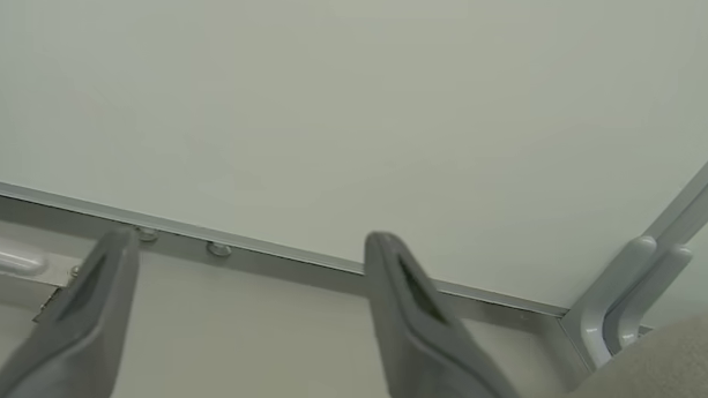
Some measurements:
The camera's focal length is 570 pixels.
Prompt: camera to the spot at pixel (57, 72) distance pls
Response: From where the picture was taken, the spot at pixel (57, 72) is about 566 millimeters away.

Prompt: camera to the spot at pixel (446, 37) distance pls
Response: From where the picture was taken, the spot at pixel (446, 37) is about 643 millimeters away.

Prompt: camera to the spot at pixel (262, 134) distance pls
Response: From where the picture was taken, the spot at pixel (262, 134) is about 664 millimeters away.

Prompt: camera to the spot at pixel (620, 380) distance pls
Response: From where the picture was taken, the spot at pixel (620, 380) is about 638 millimeters away.

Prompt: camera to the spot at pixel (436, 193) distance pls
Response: From where the picture was taken, the spot at pixel (436, 193) is about 767 millimeters away.

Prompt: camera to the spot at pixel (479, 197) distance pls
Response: From where the picture was taken, the spot at pixel (479, 197) is about 785 millimeters away.

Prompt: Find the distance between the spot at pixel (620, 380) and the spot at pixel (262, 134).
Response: The spot at pixel (620, 380) and the spot at pixel (262, 134) sit about 466 millimeters from each other.

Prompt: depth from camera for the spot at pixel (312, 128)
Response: The image puts the spot at pixel (312, 128) at a depth of 674 millimeters.

